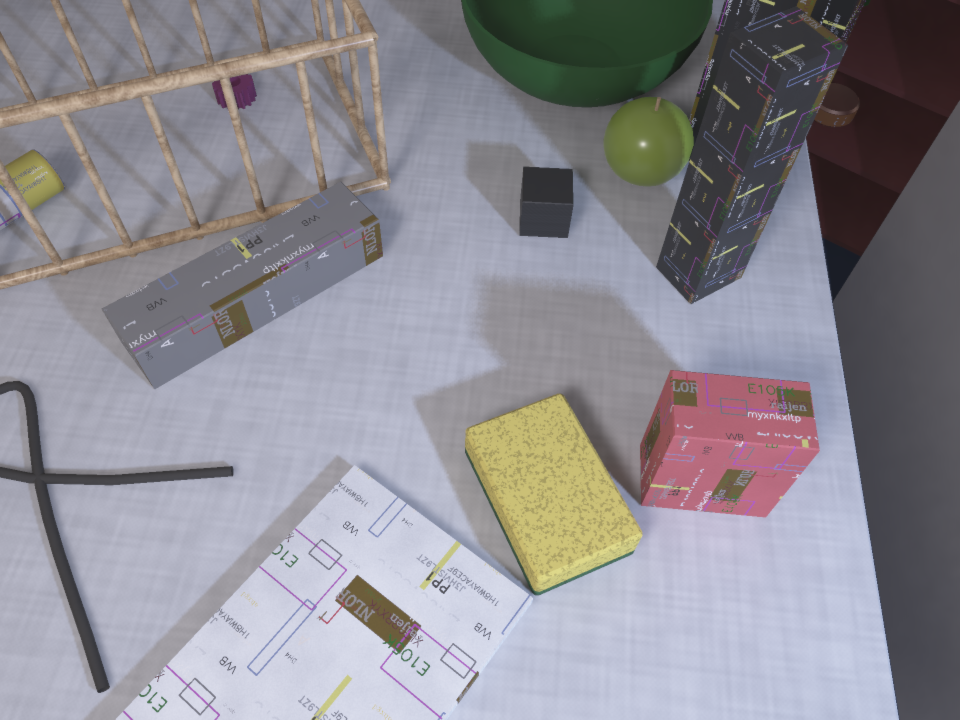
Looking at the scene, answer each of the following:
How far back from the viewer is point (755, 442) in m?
0.406

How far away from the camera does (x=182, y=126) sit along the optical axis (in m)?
0.644

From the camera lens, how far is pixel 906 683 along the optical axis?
1.087 metres

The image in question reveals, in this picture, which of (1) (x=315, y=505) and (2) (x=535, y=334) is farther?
(2) (x=535, y=334)

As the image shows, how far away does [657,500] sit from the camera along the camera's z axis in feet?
1.542

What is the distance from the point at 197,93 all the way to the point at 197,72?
0.663ft

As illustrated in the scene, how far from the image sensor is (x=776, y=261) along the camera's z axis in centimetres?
58.3

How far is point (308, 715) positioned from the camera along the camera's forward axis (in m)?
0.404

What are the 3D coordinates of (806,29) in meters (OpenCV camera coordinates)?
(0.167, -0.169, 0.423)

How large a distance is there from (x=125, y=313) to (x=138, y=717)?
0.748ft

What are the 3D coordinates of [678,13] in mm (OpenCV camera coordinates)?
(162, -283, 676)

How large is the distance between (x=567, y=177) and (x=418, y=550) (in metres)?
0.278

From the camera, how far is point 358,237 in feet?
1.783

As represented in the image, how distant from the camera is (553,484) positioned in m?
0.454

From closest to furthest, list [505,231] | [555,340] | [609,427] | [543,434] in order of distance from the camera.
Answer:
1. [543,434]
2. [609,427]
3. [555,340]
4. [505,231]

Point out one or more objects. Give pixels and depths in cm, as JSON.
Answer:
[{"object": "bowl", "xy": [586, 45], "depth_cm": 70.5}, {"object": "sponge", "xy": [550, 493], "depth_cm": 45.1}]

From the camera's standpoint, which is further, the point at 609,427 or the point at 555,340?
the point at 555,340

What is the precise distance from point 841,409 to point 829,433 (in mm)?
21
